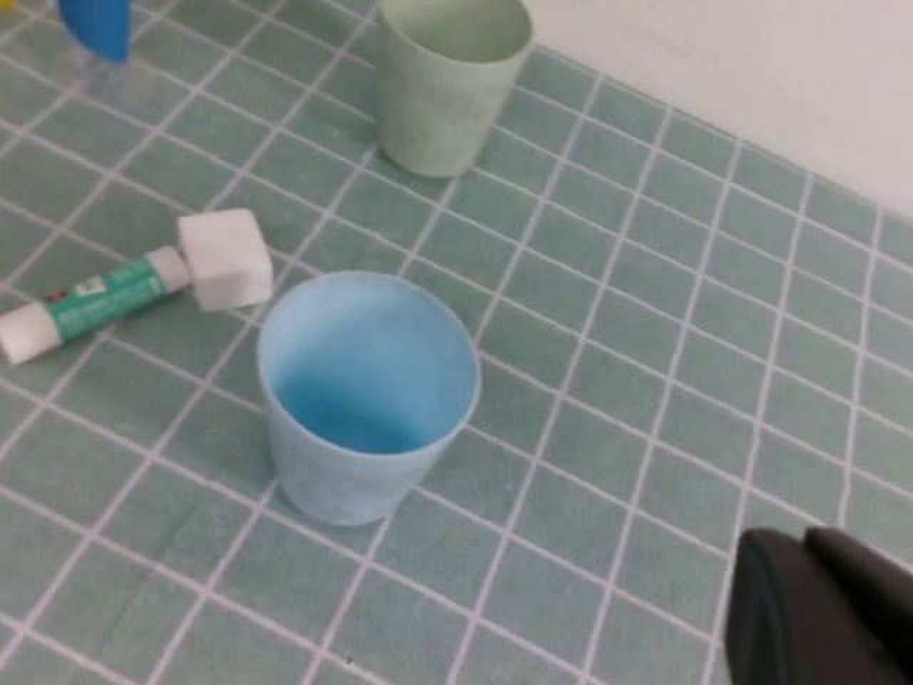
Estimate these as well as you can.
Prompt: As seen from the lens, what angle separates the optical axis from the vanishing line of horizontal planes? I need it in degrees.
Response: Around 52 deg

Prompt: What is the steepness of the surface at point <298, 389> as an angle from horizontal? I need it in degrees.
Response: Around 80 deg

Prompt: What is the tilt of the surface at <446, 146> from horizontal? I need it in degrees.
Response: Around 81 deg

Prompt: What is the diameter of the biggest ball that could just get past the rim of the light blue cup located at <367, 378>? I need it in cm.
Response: Around 7.4 centimeters

